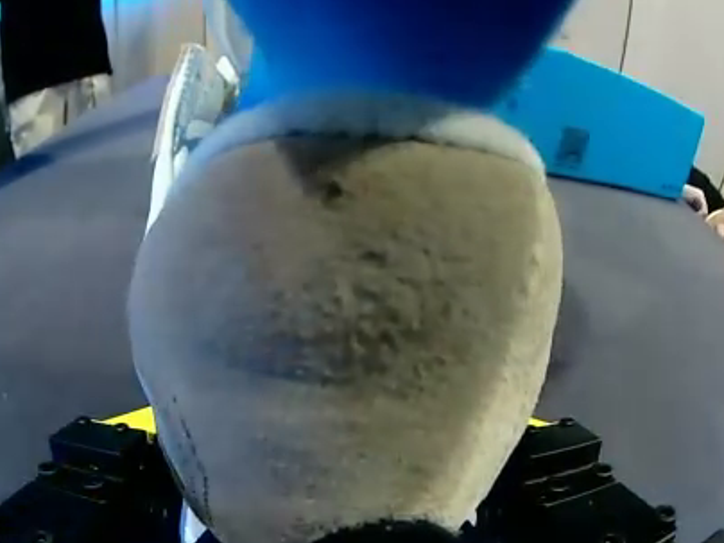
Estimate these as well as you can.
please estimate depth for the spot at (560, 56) 308 mm.
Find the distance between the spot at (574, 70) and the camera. 306 mm.
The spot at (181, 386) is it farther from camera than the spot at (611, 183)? No.
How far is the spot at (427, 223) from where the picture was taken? 47 mm.
